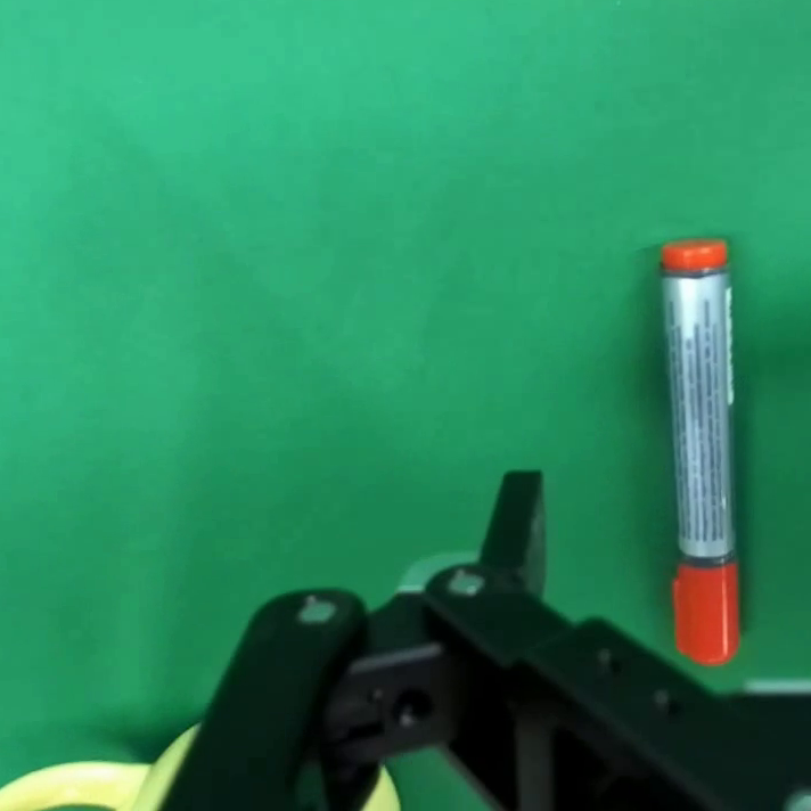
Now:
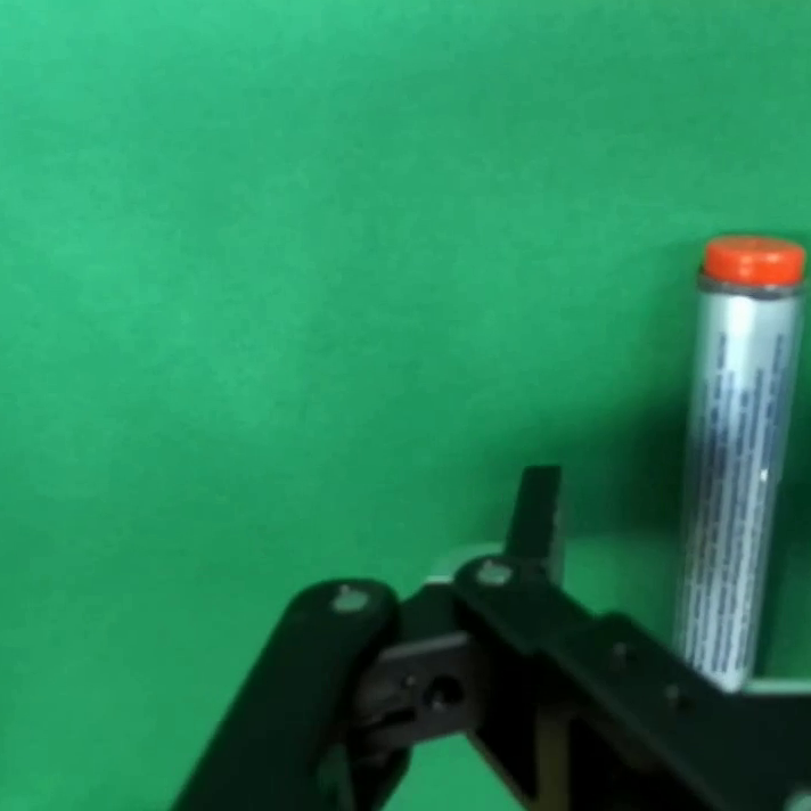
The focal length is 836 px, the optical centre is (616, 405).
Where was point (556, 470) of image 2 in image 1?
on the gripper
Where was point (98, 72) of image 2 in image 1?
[303, 169]
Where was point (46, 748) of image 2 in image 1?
hidden
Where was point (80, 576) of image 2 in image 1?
[287, 504]
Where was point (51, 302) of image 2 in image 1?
[272, 316]
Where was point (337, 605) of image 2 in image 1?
on the gripper
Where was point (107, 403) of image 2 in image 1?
[306, 381]
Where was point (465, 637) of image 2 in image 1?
on the gripper
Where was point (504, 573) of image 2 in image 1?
on the gripper
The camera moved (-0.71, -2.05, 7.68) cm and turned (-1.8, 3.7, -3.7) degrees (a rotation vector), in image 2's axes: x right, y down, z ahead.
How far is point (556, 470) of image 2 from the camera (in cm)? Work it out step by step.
In image 1: it moves with the camera, so can't triangulate
Depth ≈ 15.4 cm
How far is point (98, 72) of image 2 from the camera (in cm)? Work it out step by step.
In image 1: (303, 169)
Lens distortion: small
Without the rotation = (303, 169) rotated by (1.8, -3.7, 3.7) degrees = (254, 111)
Shift in x = 254 − 98 = 156 px
Pixels from centre = 254 − 616 = -362 px
Depth = (focal length × move right − pixels from centre × move ahead) / shift = (836 × (-0.71) − (-362) × 7.68) / 156 = (-593.56 − (-2780.16)) / 156 = 2186.6 / 156 = 14.0 cm
